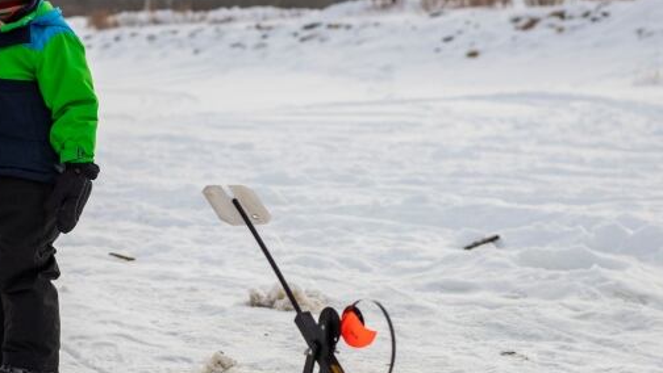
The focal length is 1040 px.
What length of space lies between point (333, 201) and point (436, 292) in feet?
7.20

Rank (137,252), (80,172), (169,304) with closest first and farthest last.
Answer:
(80,172)
(169,304)
(137,252)

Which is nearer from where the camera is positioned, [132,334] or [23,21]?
[23,21]

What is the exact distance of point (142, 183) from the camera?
7816mm

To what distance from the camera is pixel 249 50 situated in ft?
64.0

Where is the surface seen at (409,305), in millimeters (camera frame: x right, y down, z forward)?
(349, 531, 4637)

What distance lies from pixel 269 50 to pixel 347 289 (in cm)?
1470

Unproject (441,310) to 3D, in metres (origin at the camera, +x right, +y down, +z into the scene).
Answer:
(0.48, 0.54, 4.56)

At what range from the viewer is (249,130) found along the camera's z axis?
1048 centimetres

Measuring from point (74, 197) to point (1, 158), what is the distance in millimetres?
266

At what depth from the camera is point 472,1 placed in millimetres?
21394

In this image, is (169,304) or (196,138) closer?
(169,304)

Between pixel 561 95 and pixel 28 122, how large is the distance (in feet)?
29.7

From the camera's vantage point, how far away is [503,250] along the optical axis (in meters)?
5.64

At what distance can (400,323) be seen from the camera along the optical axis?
4370 millimetres

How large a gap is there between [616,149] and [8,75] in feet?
20.9

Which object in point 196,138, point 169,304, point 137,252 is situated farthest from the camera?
point 196,138

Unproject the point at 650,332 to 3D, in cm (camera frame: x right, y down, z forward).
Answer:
(128, 59, 418)

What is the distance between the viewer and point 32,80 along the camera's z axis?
327 centimetres

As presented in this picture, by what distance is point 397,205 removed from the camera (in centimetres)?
685

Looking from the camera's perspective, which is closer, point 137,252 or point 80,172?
point 80,172

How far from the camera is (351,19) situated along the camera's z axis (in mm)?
20983

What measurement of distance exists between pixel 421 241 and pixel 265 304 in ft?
5.48
